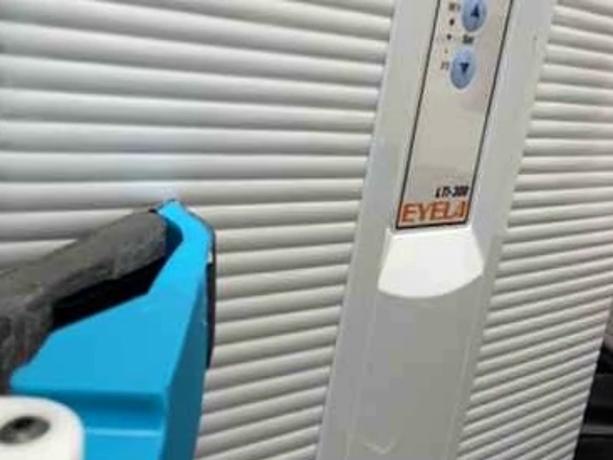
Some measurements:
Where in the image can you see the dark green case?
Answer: I can't spot any dark green case.
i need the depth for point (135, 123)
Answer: It's about 7.1 in away.
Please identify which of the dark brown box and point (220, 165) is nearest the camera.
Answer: There isn't a dark brown box in this view.
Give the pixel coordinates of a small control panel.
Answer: (469, 44)
